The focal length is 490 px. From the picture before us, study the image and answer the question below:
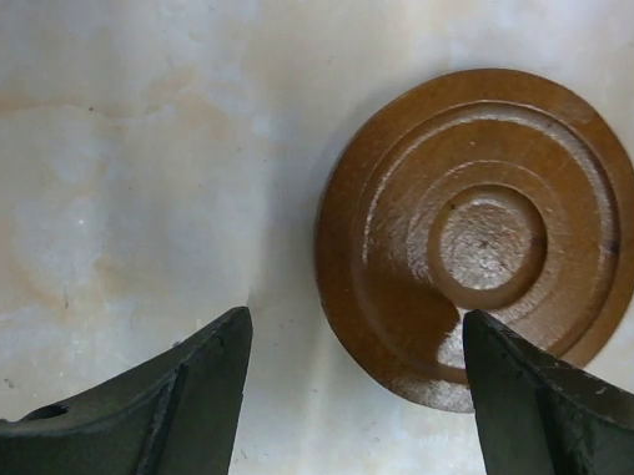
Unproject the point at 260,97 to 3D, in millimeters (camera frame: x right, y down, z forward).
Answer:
(-17, -42, 151)

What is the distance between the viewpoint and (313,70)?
15.1 centimetres

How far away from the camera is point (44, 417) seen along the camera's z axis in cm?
7.5

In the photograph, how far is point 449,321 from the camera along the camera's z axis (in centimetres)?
15.5

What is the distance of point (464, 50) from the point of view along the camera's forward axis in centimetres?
15.3

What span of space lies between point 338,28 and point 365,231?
2.45 inches

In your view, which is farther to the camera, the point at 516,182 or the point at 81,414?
the point at 516,182

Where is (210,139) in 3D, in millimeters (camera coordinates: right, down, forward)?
(-32, -30, 151)

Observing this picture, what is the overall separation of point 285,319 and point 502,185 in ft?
0.267

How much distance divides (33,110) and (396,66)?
10.8 cm

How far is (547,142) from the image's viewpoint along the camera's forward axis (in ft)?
0.489

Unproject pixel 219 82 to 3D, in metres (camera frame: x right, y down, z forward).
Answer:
(-0.029, -0.046, 0.150)

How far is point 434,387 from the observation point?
16.0 centimetres

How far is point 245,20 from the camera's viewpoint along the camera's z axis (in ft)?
0.488

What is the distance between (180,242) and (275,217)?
0.030 meters

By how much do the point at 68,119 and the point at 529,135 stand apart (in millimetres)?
138

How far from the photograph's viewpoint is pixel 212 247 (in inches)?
6.07

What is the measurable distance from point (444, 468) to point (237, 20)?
163mm

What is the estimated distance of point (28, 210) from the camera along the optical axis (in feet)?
0.491

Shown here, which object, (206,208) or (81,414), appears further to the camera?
(206,208)
